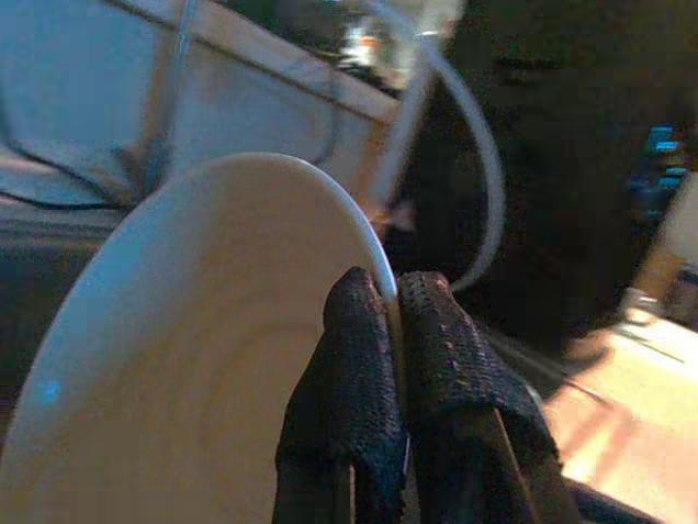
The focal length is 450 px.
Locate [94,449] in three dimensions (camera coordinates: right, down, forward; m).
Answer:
(-0.089, 0.066, 0.155)

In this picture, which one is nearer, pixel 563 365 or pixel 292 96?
pixel 563 365

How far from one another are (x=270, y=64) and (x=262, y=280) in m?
0.46

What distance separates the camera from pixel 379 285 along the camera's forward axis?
8.8cm

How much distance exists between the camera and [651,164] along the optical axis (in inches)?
17.82

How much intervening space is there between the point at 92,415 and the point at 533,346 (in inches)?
18.13

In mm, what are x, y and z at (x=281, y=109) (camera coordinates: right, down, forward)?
(-88, -198, 580)

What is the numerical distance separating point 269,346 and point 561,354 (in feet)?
1.46

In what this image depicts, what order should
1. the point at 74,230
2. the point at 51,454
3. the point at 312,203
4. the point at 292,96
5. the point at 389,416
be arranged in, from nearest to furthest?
the point at 389,416 → the point at 312,203 → the point at 51,454 → the point at 74,230 → the point at 292,96

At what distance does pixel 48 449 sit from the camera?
0.15 m

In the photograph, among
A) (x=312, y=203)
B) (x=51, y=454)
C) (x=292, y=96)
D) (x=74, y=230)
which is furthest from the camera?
(x=292, y=96)

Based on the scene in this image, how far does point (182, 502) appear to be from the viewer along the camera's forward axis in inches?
5.76

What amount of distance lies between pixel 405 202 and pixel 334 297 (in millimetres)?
532

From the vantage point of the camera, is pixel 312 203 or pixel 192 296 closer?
pixel 312 203

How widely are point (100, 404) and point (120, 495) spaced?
0.03 meters

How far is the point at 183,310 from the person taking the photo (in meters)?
0.17

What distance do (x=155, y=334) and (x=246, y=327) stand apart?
0.118 ft

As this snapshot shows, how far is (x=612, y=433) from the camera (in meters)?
0.37

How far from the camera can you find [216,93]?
50.8cm

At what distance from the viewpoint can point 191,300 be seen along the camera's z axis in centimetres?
16.5

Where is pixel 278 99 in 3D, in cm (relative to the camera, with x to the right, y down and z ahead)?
(-9.1, -20.7, 57.0)

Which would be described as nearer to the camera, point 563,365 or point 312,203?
point 312,203

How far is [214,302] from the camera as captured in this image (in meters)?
0.16
